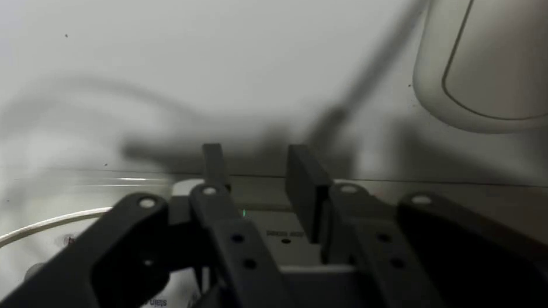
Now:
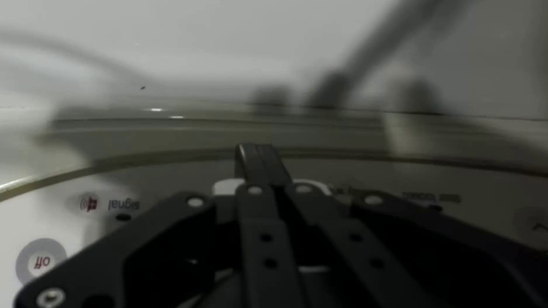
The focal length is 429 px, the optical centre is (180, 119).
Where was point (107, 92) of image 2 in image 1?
[83, 168]
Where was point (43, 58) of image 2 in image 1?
[42, 148]
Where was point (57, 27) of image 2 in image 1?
[50, 131]
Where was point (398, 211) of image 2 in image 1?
on the gripper
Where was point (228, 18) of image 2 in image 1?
[154, 125]
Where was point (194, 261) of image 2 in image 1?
on the gripper
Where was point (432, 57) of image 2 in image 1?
[286, 145]
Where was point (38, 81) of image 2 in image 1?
[39, 162]
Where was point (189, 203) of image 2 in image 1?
on the gripper
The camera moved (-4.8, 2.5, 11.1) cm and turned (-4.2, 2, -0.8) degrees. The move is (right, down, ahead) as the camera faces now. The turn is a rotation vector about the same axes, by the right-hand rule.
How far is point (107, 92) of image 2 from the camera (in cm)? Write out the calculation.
Same point in image 1: (83, 168)
Lens distortion: small
Without the rotation = (83, 168) rotated by (4.2, -2, 0.8) degrees = (67, 135)
Shift in y = 135 - 92 = 43 px
Pixels from centre = 135 - 119 = 16 px
Depth = (focal length * move down - pixels from centre * move ahead) / shift = (429 * 2.5 - 16 * 11.1) / 43 = (1072.5 - 177.6) / 43 = 894.9 / 43 = 20.8 cm
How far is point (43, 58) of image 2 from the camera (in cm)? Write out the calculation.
Same point in image 1: (42, 148)
Lens distortion: small
Without the rotation = (42, 148) rotated by (4.2, -2, 0.8) degrees = (25, 115)
Shift in y = 115 - 58 = 57 px
Pixels from centre = 115 - 119 = -4 px
Depth = (focal length * move down - pixels from centre * move ahead) / shift = (429 * 2.5 - (-4) * 11.1) / 57 = (1072.5 - (-44.4)) / 57 = 1116.9 / 57 = 19.6 cm
